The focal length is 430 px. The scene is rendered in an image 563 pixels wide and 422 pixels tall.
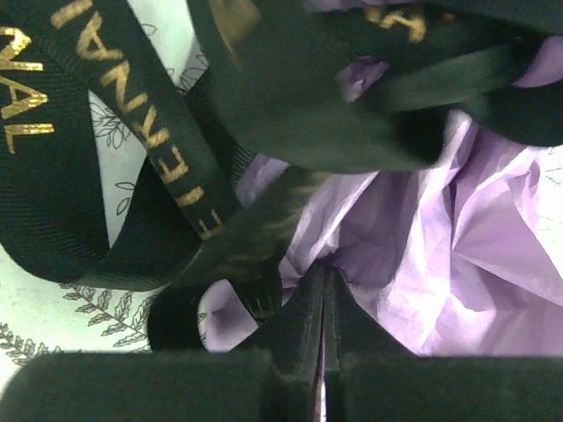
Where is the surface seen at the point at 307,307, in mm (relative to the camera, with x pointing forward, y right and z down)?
(102, 6, 23)

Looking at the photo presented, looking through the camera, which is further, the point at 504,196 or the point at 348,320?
the point at 504,196

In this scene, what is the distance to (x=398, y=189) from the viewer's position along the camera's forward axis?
130 mm

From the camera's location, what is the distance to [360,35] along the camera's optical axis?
7.6 cm

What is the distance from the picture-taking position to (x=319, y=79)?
7.6 centimetres

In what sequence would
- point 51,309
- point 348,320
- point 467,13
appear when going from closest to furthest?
point 467,13, point 348,320, point 51,309

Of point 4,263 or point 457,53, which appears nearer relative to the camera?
point 457,53

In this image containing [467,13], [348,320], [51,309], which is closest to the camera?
[467,13]

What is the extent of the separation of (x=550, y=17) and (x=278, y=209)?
6.4 centimetres

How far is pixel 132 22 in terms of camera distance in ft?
0.337

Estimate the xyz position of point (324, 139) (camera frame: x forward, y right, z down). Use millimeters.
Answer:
(80, 8, -13)

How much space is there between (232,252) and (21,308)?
0.180ft

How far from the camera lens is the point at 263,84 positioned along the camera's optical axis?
0.078 metres

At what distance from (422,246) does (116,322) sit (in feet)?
0.305

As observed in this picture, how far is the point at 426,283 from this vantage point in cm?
13.6

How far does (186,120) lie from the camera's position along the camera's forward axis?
0.103m

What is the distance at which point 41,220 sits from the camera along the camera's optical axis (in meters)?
0.108

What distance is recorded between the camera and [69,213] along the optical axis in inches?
4.37

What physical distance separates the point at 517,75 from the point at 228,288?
84 millimetres

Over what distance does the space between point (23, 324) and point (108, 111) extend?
5.7cm

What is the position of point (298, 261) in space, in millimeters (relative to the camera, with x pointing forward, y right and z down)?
(128, 5, 15)

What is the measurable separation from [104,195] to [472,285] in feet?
0.391

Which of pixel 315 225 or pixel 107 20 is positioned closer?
pixel 107 20
